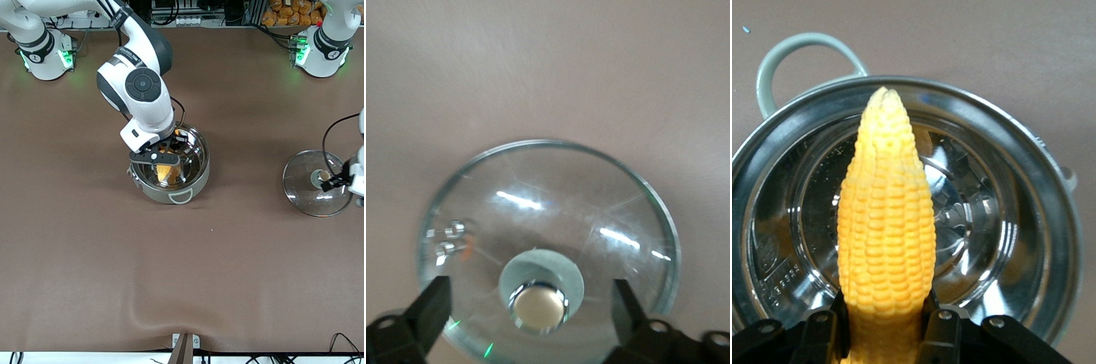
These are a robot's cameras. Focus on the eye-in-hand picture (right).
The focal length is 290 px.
How far is the pot at [1020, 228] to pixel [1077, 218]? In cm, please. Just the number.
5.6

Judging by depth only, is the pot at [1020, 228] nearer to the viewer than the corn at [885, 220]? Reply YES or NO.
NO.

Would you say pixel [919, 145] is behind pixel [1069, 113], depth-wise, from the camera's view? Reply YES or NO.
NO.

Estimate how far from the lens pixel [883, 227] is. In cm, please. Just the number.
11.6

